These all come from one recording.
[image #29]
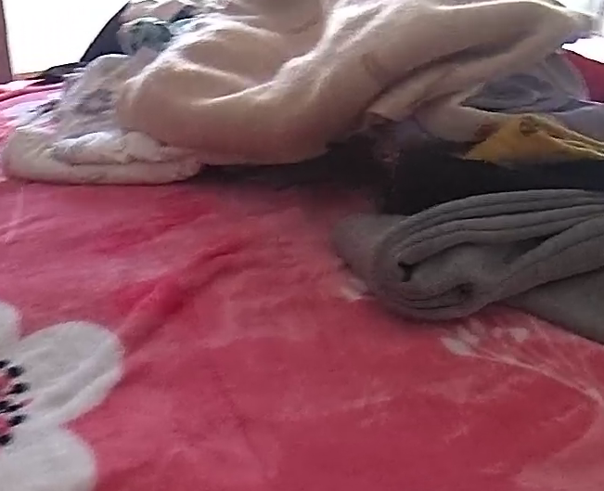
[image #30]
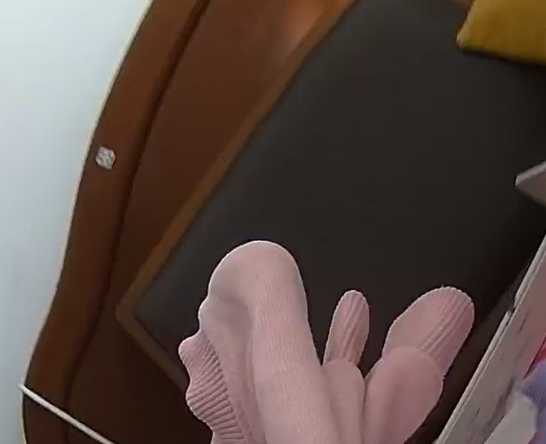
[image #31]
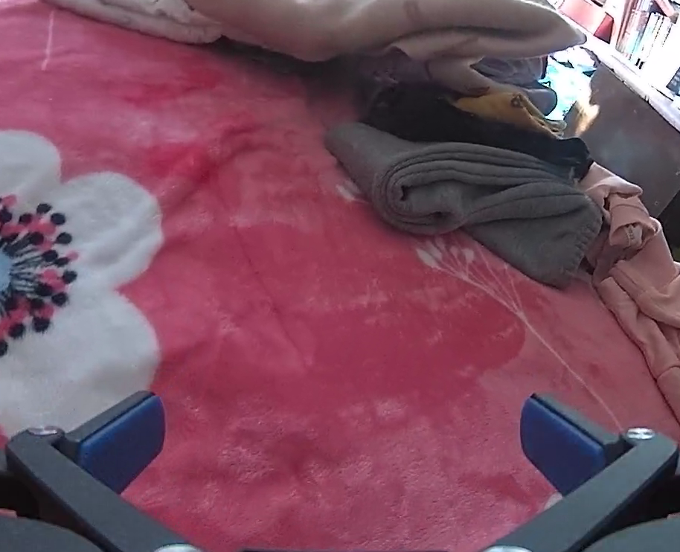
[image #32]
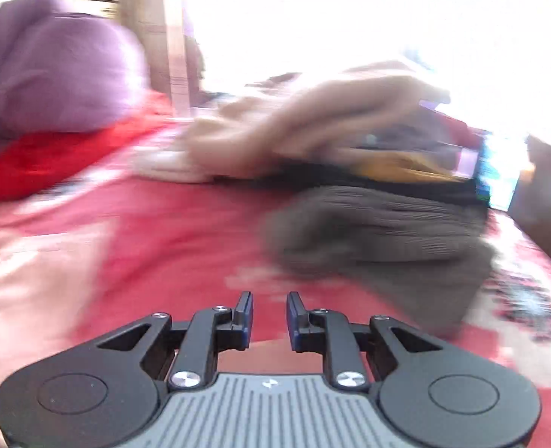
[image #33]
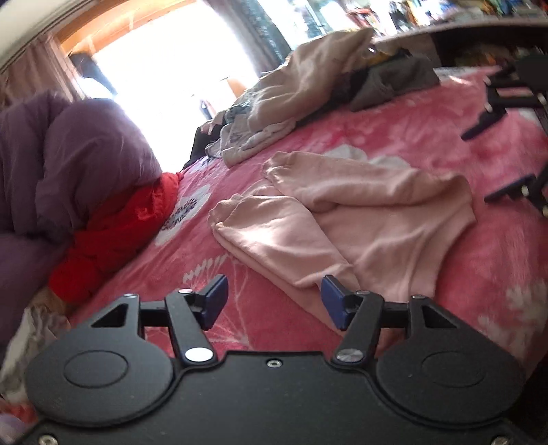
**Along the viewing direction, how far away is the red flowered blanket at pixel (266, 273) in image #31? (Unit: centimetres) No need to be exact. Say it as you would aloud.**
Thirty-four centimetres

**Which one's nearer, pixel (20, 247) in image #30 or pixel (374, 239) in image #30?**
Pixel (374, 239) in image #30

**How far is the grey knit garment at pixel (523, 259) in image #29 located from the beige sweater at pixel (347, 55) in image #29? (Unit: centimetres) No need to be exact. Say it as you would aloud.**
Twenty centimetres

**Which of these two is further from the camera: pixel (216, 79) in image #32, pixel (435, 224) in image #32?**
Pixel (216, 79) in image #32

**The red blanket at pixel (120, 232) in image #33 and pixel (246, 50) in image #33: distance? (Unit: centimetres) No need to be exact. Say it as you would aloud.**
Two hundred twenty-six centimetres

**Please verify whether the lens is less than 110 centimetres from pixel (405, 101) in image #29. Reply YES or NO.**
YES

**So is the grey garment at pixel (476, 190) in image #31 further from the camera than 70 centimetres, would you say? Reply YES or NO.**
NO

